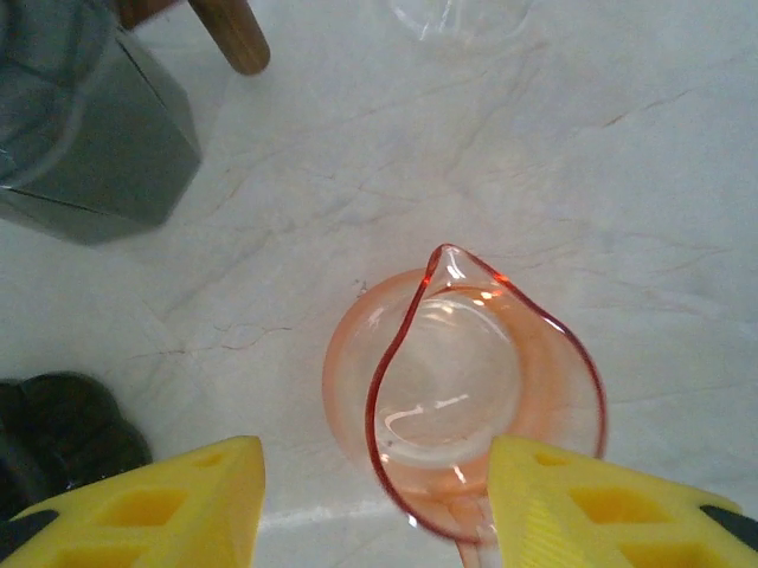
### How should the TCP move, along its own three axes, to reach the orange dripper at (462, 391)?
4.3 cm right, then 7.3 cm down, then 11.2 cm forward

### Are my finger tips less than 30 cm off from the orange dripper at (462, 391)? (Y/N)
Y

